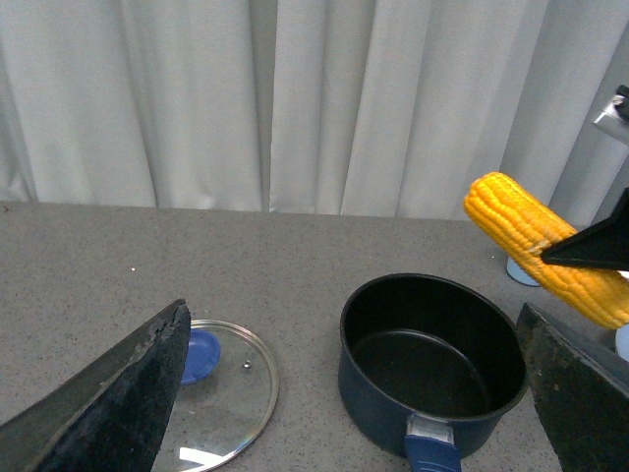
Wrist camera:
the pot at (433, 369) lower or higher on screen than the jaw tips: Lower
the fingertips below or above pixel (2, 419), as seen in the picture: Above
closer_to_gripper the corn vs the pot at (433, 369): The corn
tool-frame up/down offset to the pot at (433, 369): Down by 26.5 cm
